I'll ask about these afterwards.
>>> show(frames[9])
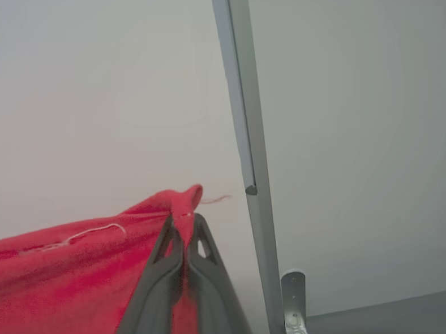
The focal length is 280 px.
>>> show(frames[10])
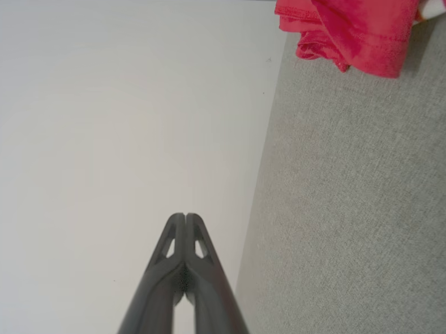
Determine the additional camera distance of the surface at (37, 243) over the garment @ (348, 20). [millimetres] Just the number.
449
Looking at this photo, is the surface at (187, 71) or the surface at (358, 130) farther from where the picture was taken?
surface at (187, 71)
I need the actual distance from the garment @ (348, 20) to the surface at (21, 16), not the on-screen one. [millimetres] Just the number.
547
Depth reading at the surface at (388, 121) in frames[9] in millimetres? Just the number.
462
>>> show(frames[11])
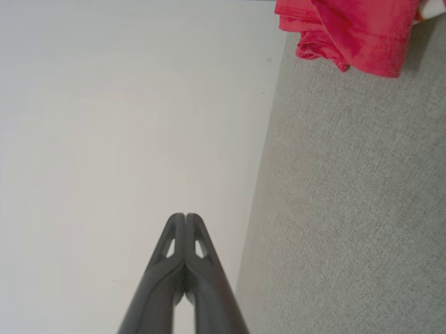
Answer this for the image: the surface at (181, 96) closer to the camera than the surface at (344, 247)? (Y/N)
N.
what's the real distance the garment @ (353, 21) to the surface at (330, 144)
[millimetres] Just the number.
91
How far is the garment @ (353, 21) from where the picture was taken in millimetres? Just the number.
189
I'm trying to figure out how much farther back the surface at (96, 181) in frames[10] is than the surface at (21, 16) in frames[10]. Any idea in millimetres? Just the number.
156
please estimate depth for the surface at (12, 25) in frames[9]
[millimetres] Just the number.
330
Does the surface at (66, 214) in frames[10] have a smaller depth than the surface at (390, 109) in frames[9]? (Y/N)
N.
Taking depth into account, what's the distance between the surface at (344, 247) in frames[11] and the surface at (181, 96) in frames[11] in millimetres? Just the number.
453
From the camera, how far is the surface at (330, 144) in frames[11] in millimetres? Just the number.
240
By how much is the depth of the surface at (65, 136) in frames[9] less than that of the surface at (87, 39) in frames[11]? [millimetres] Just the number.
138
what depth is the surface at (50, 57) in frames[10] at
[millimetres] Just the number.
496
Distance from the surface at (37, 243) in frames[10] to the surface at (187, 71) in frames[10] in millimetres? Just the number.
557
